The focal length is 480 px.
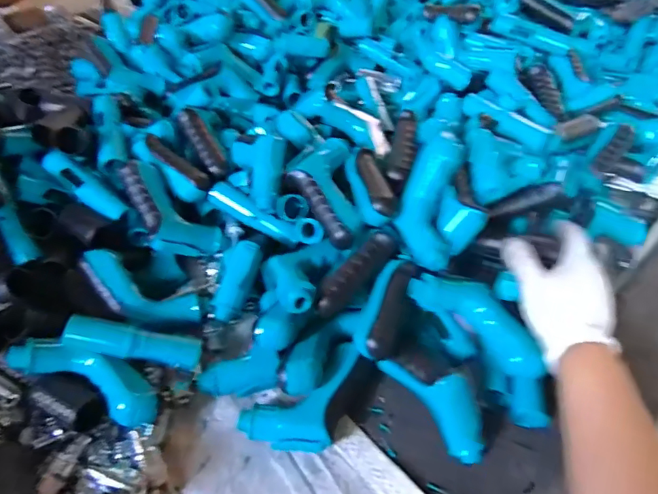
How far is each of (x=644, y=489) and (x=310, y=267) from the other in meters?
0.331

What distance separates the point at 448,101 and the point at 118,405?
532 mm

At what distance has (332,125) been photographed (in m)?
0.638

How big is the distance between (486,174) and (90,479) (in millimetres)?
481

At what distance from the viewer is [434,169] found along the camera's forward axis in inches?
19.86

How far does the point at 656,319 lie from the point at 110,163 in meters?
0.656

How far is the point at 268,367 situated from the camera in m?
0.475

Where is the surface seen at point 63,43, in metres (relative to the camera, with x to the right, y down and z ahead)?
(-0.488, -0.375, 0.903)

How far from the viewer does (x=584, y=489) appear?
35.9cm

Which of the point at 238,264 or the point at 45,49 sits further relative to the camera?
the point at 45,49

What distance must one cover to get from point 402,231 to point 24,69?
749mm

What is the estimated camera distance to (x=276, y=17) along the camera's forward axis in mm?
869

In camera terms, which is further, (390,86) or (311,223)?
(390,86)

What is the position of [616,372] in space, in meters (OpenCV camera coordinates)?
(0.236, 0.103, 0.392)

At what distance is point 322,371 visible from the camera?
47.4 centimetres

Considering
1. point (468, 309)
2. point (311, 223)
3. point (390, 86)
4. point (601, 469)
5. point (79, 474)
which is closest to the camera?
point (601, 469)

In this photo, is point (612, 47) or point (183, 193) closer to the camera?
point (183, 193)

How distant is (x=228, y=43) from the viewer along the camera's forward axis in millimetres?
757

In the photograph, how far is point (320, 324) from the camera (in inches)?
19.35

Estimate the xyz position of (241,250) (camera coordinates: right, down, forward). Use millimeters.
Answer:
(-93, 3, 520)

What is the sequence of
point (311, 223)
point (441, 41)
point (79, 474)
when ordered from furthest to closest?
point (441, 41) → point (311, 223) → point (79, 474)

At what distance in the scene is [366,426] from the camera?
470 millimetres

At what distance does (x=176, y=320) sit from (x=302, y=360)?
0.155m
